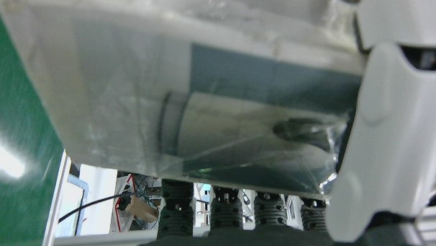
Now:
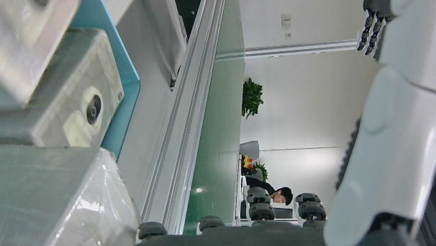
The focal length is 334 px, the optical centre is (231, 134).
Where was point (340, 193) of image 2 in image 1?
on the gripper
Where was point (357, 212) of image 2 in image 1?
on the gripper
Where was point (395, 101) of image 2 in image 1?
moved
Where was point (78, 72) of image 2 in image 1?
out of view
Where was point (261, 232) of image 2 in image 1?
on the gripper
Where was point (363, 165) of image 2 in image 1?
on the gripper
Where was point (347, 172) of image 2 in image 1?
on the gripper
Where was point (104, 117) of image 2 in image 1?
out of view
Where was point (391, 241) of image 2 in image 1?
on the gripper
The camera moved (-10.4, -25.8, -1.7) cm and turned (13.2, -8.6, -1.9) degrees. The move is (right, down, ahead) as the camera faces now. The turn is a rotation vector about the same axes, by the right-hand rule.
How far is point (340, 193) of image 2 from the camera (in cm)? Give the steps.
Match in image 1: it moves with the camera, so can't triangulate
Estimated depth ≈ 8.5 cm
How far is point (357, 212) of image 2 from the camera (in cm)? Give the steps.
Match in image 1: it moves with the camera, so can't triangulate
Estimated depth ≈ 7.9 cm
